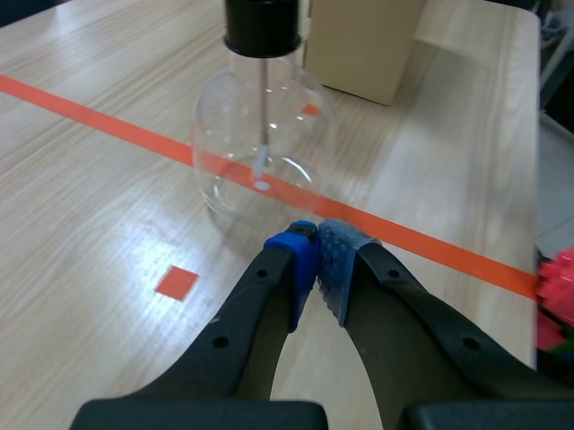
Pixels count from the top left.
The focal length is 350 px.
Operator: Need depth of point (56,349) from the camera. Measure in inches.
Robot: Approximately 7.4 inches
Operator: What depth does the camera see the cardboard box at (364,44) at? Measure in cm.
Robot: Approximately 32.1 centimeters
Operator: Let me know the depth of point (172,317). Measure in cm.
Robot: Approximately 20.3 centimeters
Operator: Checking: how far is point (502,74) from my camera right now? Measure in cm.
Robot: Approximately 41.1 centimeters
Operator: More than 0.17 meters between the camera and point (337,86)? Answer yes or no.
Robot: Yes
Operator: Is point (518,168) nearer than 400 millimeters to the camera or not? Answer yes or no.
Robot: Yes
